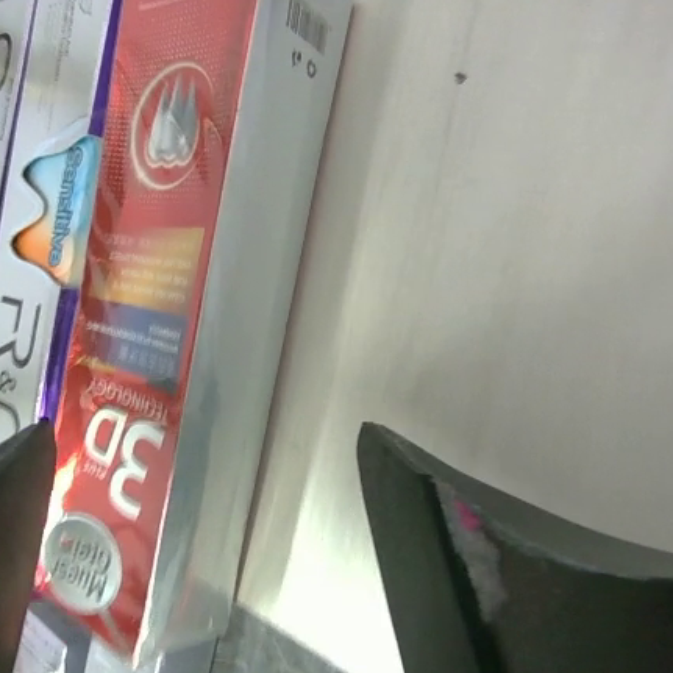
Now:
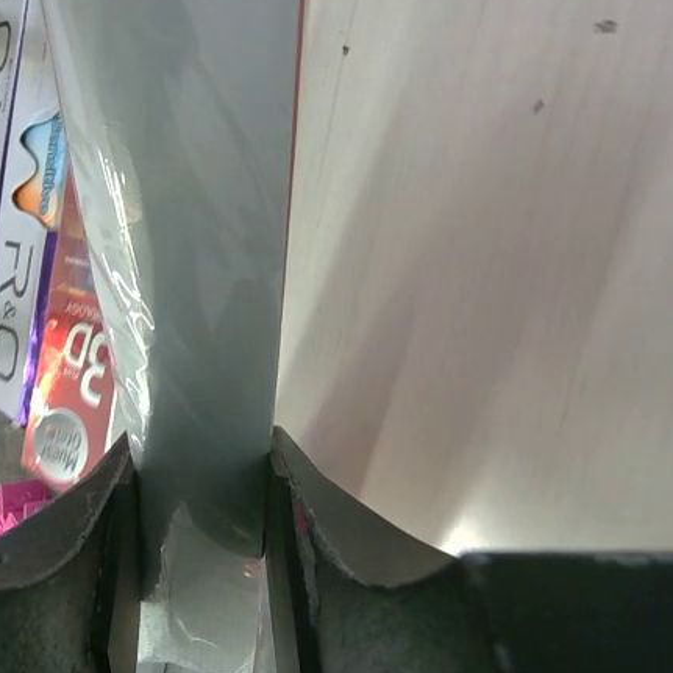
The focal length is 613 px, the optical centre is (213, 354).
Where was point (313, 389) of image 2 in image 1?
hidden
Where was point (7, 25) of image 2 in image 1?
[6, 39]
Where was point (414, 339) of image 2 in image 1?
[580, 448]
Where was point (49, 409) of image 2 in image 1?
[64, 514]
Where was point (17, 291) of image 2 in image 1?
[18, 359]
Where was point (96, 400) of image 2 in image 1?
[133, 510]
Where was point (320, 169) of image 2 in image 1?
[428, 222]
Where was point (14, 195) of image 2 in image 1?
[14, 241]
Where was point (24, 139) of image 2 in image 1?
[27, 174]
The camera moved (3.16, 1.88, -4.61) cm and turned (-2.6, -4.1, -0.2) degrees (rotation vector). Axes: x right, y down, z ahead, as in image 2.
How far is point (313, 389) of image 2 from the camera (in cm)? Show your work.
Match in image 1: hidden, so can't triangulate
Depth by eye ≈ 19.6 cm
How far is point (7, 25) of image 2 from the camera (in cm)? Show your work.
Match in image 1: (6, 39)
Lens distortion: small
With the camera's turn undone = (6, 39) rotated by (2.6, 4.1, 0.2) degrees = (51, 10)
Parallax in x = 51 - 7 = 44 px
Pixels from centre = 51 - 213 = -162 px
Depth = (focal length * move right - pixels from centre * move ahead) / parallax = (613 * 3.16 - (-162) * (-4.61)) / 44 = (1937.08 - 746.82) / 44 = 1190.26 / 44 = 27.1 cm
